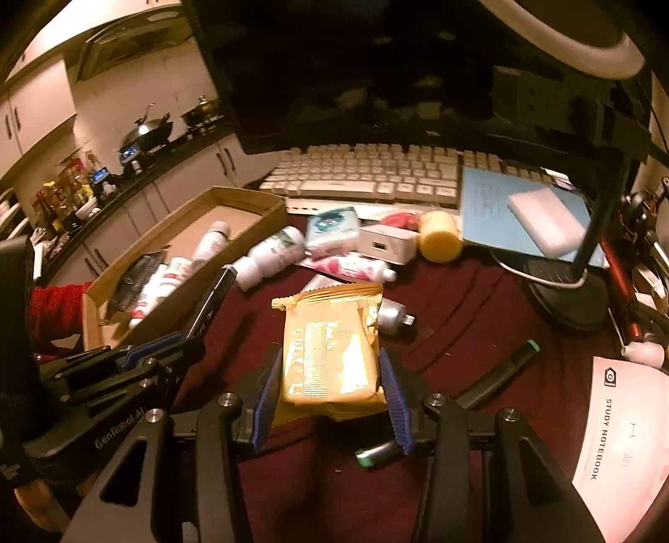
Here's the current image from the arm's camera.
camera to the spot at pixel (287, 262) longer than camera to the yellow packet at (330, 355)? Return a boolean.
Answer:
true
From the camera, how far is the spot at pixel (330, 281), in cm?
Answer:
23.4 centimeters
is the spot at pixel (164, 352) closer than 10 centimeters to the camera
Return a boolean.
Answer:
false
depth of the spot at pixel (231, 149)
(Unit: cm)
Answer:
110.1 centimeters
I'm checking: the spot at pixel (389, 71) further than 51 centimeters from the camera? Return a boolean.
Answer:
false
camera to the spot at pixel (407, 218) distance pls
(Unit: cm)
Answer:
26.5 centimeters
